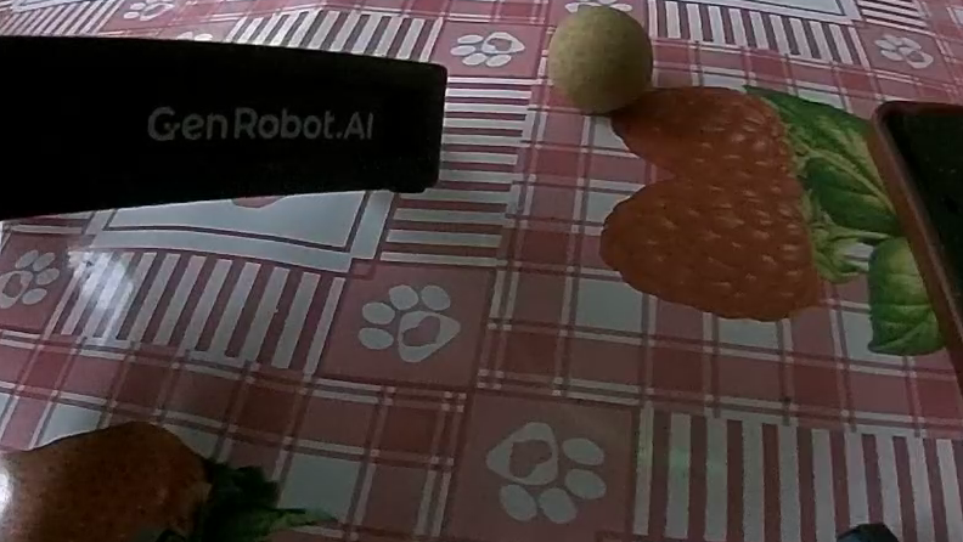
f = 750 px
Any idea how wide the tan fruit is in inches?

1in

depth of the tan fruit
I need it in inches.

6in

